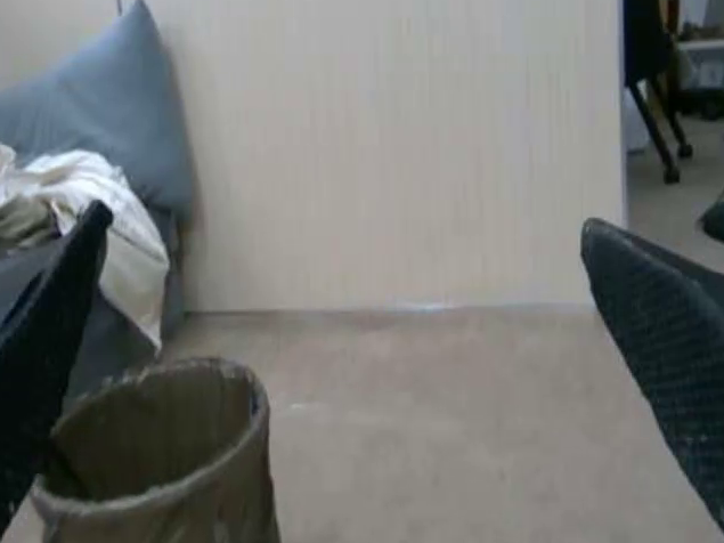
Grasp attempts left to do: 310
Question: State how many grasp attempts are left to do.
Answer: There are 310 grasp attempts left to do.

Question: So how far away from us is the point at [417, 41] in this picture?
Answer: 1.33 meters

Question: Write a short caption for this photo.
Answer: Two dark gripper fingers frame a view of a room with a brown open-topped container and a blue-grey pillow.

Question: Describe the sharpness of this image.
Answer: The image is somewhat soft and blurry, with little fine detail.

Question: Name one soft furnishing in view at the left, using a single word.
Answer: Pillow

